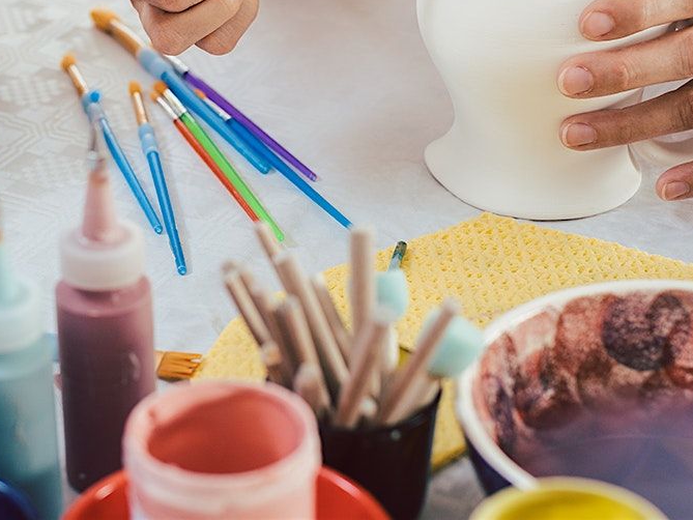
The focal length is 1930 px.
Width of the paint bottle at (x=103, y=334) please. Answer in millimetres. 32 mm.
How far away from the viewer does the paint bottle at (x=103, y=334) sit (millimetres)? 679 mm.
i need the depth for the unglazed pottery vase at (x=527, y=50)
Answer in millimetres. 834 mm.
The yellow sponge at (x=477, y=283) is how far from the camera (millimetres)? 821 mm.
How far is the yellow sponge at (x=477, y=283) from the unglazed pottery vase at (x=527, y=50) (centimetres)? 10.3 cm.
